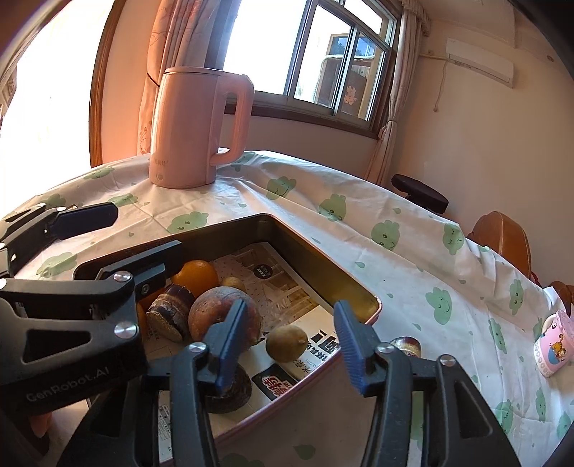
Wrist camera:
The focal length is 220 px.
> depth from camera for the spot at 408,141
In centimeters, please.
~197 centimeters
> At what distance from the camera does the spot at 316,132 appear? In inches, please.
~57 inches
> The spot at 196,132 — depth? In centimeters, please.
~30 centimeters
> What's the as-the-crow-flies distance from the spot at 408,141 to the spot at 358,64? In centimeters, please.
~101 centimeters
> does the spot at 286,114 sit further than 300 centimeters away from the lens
No
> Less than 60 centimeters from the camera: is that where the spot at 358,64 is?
No
